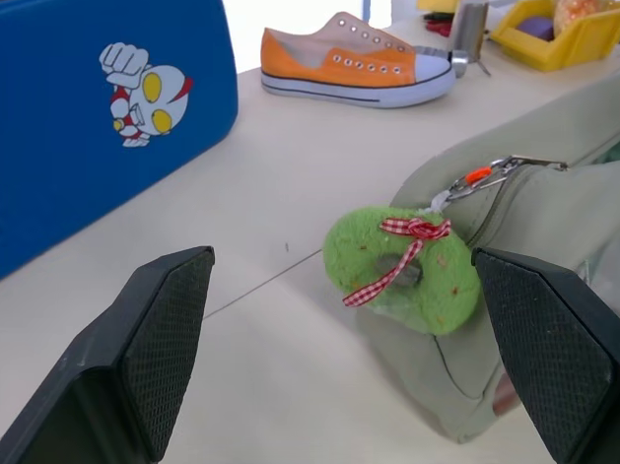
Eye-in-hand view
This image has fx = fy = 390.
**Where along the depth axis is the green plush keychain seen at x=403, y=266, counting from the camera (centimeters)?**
Around 17 centimeters.

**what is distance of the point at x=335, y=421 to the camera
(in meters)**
Roughly 0.23 meters.

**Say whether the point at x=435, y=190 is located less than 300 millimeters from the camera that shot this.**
Yes.

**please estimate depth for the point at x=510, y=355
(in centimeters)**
Roughly 8 centimeters from the viewpoint.

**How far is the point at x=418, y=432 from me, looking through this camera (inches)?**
The point at x=418, y=432 sits about 9 inches away.

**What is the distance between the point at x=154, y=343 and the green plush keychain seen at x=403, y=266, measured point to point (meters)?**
Around 0.12 meters, point to point.

